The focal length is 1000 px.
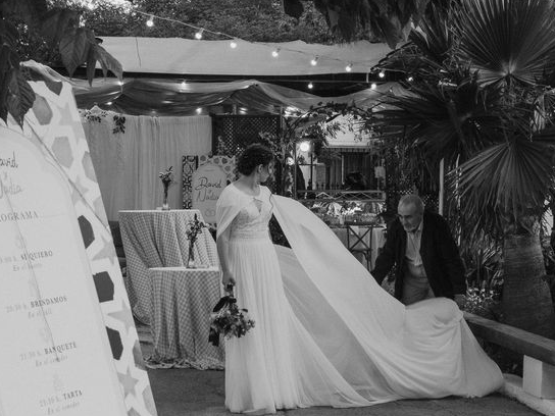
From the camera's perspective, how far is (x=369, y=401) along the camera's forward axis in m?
7.70

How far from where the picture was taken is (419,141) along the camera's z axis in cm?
848

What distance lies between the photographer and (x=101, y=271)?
11.0ft

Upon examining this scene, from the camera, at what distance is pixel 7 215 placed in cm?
319

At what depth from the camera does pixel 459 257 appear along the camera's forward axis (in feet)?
26.1

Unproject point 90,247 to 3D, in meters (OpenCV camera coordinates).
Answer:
(-0.63, 0.13, 3.36)

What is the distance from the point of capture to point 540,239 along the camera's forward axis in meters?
9.39

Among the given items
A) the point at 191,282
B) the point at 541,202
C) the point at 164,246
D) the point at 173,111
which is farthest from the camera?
the point at 173,111

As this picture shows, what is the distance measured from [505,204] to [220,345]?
125 inches

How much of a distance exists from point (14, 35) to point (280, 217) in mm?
5289

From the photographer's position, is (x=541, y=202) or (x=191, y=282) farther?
(x=191, y=282)

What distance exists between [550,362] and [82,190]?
15.8 ft

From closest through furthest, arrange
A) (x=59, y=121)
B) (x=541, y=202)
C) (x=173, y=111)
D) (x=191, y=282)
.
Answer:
(x=59, y=121)
(x=541, y=202)
(x=191, y=282)
(x=173, y=111)

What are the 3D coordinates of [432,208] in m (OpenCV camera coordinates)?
(1.66, 0.01, 10.77)

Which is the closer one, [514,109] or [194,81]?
[514,109]

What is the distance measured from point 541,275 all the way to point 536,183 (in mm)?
1216

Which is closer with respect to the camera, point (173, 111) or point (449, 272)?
point (449, 272)

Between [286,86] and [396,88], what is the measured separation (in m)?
2.57

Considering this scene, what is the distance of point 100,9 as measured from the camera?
94.6 feet

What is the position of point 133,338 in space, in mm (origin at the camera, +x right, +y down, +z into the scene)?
(-488, 440, 3369)

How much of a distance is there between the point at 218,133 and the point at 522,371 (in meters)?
7.41

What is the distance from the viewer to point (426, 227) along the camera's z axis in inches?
319

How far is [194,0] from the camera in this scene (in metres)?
33.0
